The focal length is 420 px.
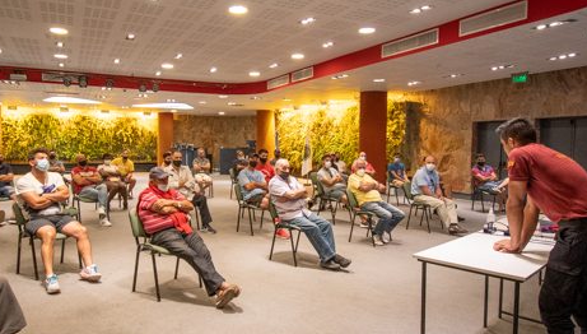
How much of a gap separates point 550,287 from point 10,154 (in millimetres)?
22149

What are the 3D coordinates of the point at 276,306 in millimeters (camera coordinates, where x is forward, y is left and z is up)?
(3979, 166, -1311)

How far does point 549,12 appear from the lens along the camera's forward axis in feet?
19.0

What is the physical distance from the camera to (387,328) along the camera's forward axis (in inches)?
141

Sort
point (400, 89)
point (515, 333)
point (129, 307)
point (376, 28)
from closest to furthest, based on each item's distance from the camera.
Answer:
point (515, 333)
point (129, 307)
point (376, 28)
point (400, 89)

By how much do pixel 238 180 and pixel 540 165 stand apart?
5.88m

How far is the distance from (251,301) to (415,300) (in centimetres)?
160

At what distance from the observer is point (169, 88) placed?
45.1 ft

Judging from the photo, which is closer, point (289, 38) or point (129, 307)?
point (129, 307)

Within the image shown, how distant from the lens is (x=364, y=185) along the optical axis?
22.1ft

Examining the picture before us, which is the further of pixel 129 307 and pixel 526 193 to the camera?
pixel 129 307

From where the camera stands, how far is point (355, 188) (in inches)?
267

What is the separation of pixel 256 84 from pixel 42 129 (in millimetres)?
12300

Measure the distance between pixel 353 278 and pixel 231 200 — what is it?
22.6ft

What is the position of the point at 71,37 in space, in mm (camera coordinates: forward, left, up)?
(7820, 4268, 2482)

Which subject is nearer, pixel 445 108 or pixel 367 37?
pixel 367 37

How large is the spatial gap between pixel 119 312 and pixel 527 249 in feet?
11.0

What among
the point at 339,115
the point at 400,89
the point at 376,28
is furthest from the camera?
the point at 339,115

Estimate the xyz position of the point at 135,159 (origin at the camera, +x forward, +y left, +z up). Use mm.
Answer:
(22212, 8547, 378)

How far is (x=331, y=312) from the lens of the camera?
3864 millimetres

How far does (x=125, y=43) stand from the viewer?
27.4 feet

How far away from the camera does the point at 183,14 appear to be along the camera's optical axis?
6.49 meters

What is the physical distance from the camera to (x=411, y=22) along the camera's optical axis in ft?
23.4
